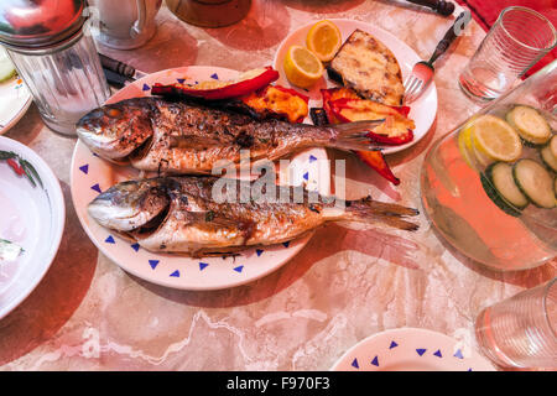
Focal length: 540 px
1. Please tell me how long the small white dish at [401, 55] is. Answer in a sentence.
That's around 0.184 m.
2. Can I get the width of the white plate at [167, 264]? Tell me briefly.
Somewhere near 0.208 m.
3. How far is the grilled red bell pepper at [220, 87] from where the picture was taken? Tell me briefly.
Approximately 0.531 m.
4. Need to know how long the grilled red bell pepper at [220, 87] is before moving on. Tell me briefly.
0.126 m.
5. what depth is the white plate at [167, 264] at
Tell me briefly.
Looks like 0.461 m.
